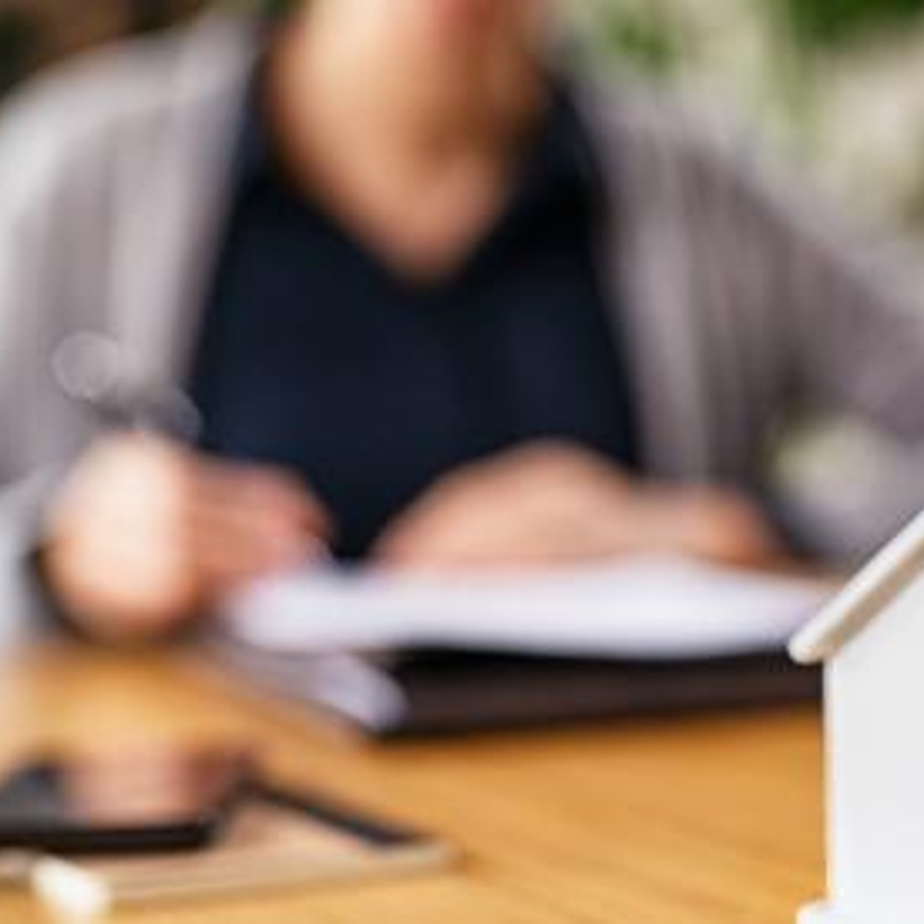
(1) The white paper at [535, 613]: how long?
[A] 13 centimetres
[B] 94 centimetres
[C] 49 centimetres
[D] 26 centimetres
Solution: [D] 26 centimetres
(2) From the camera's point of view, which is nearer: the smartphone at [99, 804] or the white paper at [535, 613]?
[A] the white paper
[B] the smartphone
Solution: [B] the smartphone
